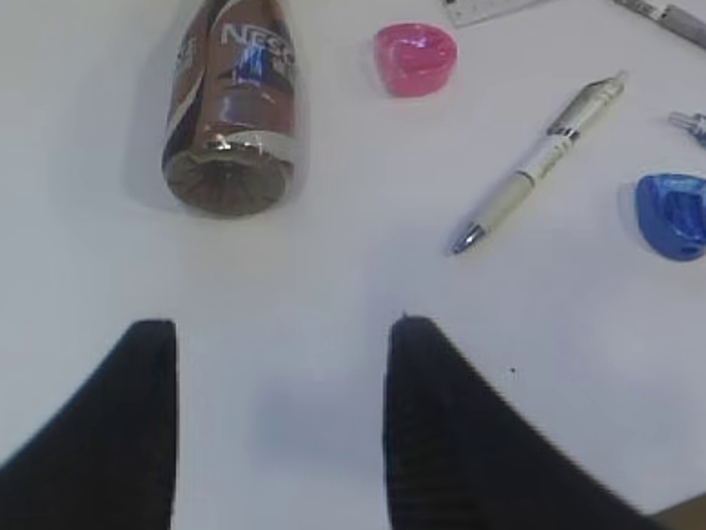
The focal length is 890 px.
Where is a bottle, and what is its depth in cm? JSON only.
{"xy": [231, 151], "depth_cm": 37.2}
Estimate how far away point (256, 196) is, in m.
0.399
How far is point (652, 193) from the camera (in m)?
0.422
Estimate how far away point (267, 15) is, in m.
0.420
